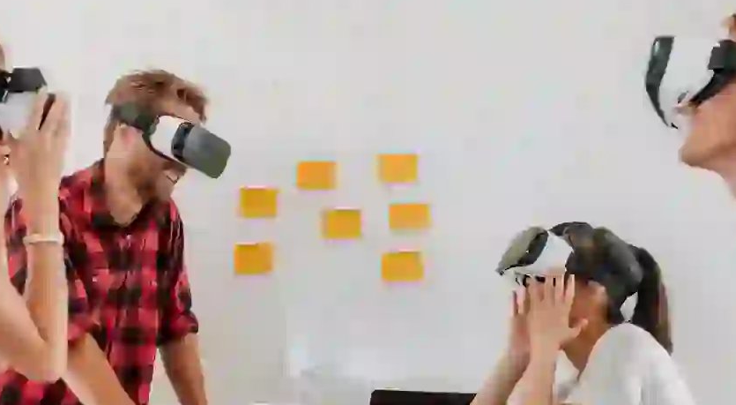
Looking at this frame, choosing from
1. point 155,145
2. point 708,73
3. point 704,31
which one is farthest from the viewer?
point 704,31

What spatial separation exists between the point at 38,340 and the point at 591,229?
3.91 ft

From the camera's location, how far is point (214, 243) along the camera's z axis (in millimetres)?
2553

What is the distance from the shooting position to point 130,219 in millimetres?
2211

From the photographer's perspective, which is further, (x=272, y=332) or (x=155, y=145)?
(x=272, y=332)

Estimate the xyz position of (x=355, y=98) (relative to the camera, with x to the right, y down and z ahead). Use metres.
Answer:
(-0.03, -0.26, 2.56)

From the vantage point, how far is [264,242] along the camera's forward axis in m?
2.55

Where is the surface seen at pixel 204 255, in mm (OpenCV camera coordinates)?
(-405, 131, 2549)

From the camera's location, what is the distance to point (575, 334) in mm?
1997

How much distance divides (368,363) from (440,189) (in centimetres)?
45

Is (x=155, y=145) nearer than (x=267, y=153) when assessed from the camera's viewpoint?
Yes

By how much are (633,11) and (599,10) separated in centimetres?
8

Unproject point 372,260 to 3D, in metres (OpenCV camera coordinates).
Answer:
(0.01, 0.14, 2.53)

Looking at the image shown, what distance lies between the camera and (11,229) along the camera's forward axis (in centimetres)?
198

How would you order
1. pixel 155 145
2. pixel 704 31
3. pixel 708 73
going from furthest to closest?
pixel 704 31
pixel 155 145
pixel 708 73

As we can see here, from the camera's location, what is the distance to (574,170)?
98.8 inches

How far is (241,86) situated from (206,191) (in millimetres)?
277

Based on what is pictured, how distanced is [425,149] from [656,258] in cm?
60

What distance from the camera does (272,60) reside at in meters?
2.59

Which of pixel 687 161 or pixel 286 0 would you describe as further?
pixel 286 0

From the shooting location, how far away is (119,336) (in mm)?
2232

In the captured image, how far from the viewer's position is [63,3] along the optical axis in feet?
8.60

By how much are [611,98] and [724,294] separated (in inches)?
20.8
